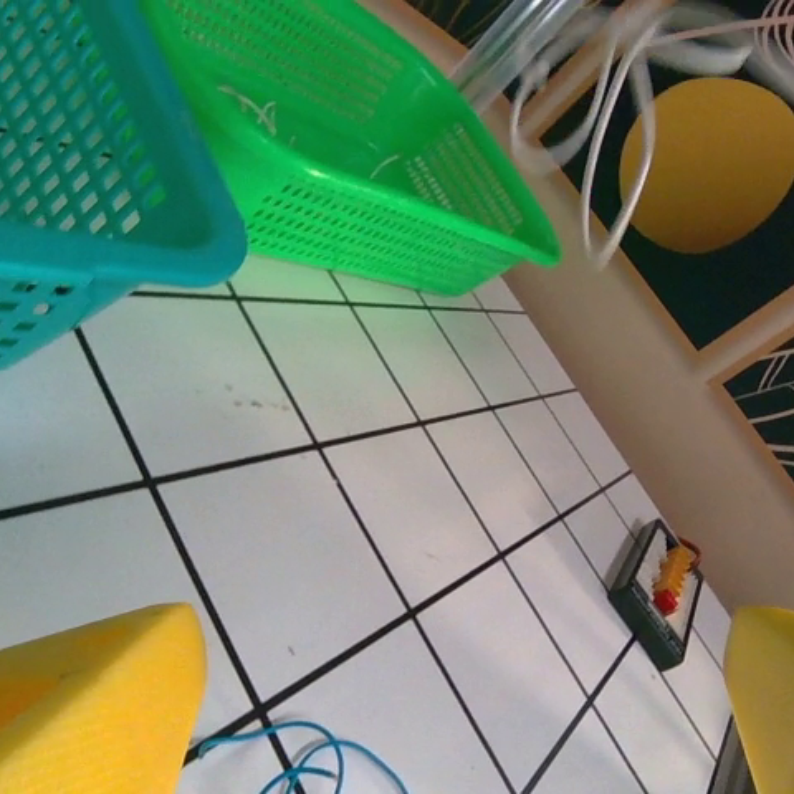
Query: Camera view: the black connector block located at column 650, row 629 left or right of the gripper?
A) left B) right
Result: B
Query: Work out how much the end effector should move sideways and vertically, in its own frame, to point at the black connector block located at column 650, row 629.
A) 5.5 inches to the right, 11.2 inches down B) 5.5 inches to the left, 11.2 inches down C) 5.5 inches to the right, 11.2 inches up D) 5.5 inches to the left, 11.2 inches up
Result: A
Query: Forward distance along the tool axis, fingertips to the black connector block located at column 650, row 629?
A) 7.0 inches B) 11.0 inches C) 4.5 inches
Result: B
